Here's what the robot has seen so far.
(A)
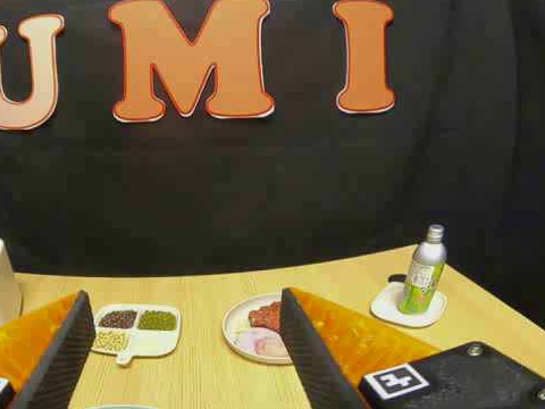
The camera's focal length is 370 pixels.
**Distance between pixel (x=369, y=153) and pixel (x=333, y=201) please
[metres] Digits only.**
0.159

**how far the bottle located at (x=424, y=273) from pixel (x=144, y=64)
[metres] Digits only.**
0.728

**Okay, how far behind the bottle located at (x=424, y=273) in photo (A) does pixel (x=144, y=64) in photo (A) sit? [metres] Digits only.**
0.140

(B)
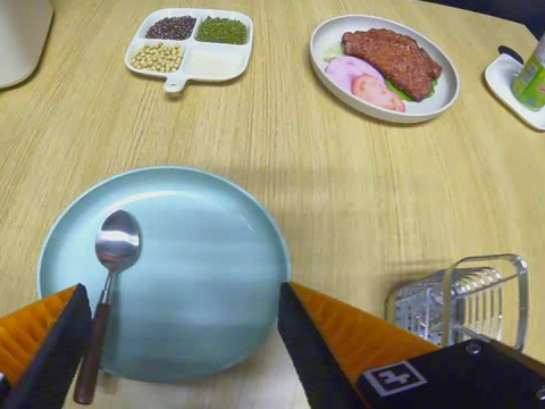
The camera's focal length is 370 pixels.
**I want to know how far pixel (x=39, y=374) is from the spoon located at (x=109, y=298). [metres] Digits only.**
0.200

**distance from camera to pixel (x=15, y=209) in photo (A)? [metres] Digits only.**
0.774

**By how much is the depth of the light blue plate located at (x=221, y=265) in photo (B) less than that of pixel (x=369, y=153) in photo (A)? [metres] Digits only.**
0.591

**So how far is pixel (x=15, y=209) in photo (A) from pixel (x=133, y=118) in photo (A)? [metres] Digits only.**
0.417

